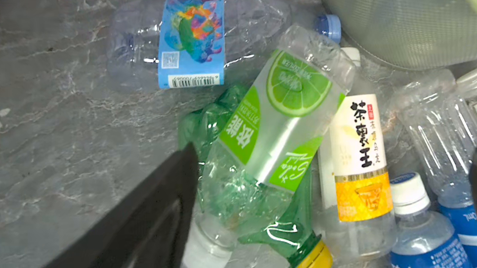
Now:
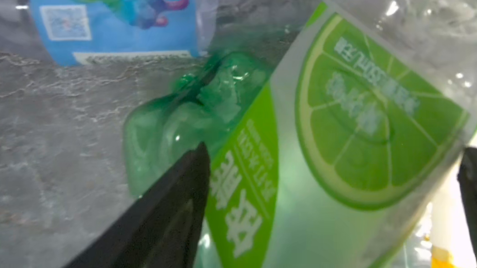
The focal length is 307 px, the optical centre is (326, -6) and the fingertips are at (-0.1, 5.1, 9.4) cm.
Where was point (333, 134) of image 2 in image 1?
[281, 92]
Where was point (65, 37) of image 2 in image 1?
[168, 67]
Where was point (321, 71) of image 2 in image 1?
[276, 72]
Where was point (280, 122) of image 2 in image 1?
[259, 90]
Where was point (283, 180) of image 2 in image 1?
[260, 109]
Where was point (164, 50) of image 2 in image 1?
[208, 73]
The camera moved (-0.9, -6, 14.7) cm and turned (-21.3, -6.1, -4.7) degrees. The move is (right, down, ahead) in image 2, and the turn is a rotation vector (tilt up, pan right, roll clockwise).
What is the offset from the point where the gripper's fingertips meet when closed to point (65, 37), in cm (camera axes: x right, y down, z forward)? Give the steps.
Same point in image 1: (168, 67)
Lens distortion: small
Without the rotation = (168, 67) rotated by (21.3, 6.1, 4.7) degrees = (208, -61)
Parallax in x = 208 − 65 = 143 px
Pixels from centre = 208 − 326 = -118 px
Depth = (focal length × move right − pixels from centre × move ahead) / parallax = (307 × (-0.9) − (-118) × 14.7) / 143 = (-276.3 − (-1734.6)) / 143 = 1458.3 / 143 = 10.2 cm
Right of the camera = (x − centre x) × depth / focal length = (65 − 326) × 10.2 / 307 = -8.7 cm
Down from the camera = (y − centre y) × depth / focal length = (37 − (-6)) × 10.2 / 307 = 1.4 cm
Offset = (right, down, depth) − fingertips = (-8.7, 1.4, 10.2) − (-0.1, 5.1, 9.4) = (-8.6, -3.7, 0.8) cm
Would the fingertips close on that exact spot? no
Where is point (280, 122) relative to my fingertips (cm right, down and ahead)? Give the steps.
Same point in image 1: (259, 90)
Lens distortion: small
Without the rotation = (259, 90) rotated by (21.3, 6.1, 4.7) degrees = (292, -32)
Parallax in y = -32 − 122 = -154 px
Pixels from centre = -32 − (-6) = -26 px
Depth = (focal length × move down − pixels from centre × move ahead) / parallax = (307 × (-6) − (-26) × 14.7) / (-154) = (-1842 − (-382.2)) / (-154) = -1459.8 / (-154) = 9.5 cm
Right of the camera ≈ -1.4 cm
Down from the camera ≈ 3.7 cm
Offset = (right, down, depth) − fingertips = (-1.4, 3.7, 9.5) − (-0.1, 5.1, 9.4) = (-1.3, -1.4, 0.1) cm
Would the fingertips close on that exact spot? maybe
